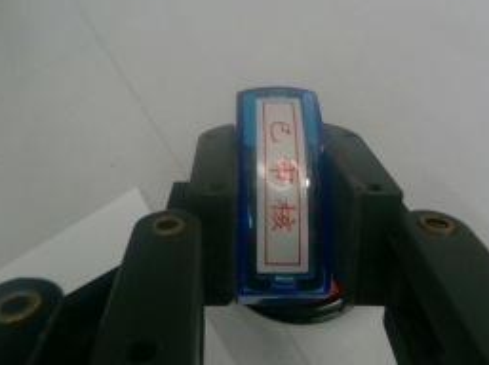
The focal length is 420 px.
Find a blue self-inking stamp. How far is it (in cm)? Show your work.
Position in the image: (282, 196)
Edges: (284, 88), (284, 301)
Apparent span = 301 - 88 = 213 px
Real span ≈ 4.9 cm
Distance from the camera = focal length × real span / apparent span = 420 × 4.9 / 213 = 9.7 cm
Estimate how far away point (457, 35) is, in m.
0.21
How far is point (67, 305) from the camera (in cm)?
6.1
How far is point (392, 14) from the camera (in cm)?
22.5
